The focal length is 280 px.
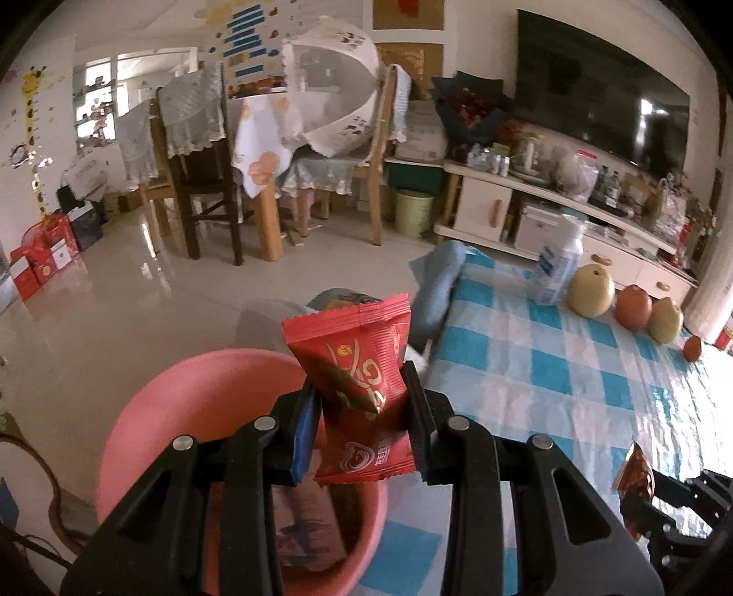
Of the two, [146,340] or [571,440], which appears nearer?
[571,440]

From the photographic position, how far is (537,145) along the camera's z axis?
99.3 centimetres

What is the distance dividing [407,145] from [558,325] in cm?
128.1

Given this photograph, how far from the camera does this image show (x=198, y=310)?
1.024 meters

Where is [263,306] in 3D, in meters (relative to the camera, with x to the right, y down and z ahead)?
(-0.120, 0.008, 0.327)

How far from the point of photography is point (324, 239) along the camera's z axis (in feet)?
4.820

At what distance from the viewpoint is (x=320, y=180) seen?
4.049 ft

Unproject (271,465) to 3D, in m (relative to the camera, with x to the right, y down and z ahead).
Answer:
(-0.025, 0.045, 0.064)

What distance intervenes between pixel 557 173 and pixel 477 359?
1257mm

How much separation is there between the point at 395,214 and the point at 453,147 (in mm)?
519

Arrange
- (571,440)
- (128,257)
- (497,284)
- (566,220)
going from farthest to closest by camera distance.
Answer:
(128,257), (497,284), (566,220), (571,440)

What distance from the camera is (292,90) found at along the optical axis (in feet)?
2.635

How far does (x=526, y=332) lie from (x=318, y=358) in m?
0.310

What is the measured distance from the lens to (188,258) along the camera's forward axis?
1345mm

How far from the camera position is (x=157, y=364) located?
0.798 m

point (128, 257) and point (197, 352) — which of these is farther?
point (128, 257)

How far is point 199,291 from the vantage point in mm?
1118
